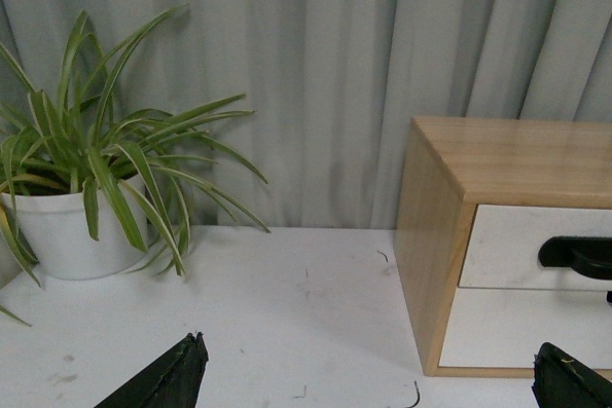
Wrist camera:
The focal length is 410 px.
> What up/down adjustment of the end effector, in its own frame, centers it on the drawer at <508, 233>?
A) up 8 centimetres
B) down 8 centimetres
B
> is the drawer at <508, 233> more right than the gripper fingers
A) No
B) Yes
B
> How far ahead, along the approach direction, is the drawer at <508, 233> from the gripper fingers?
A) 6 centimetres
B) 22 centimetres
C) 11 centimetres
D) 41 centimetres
B
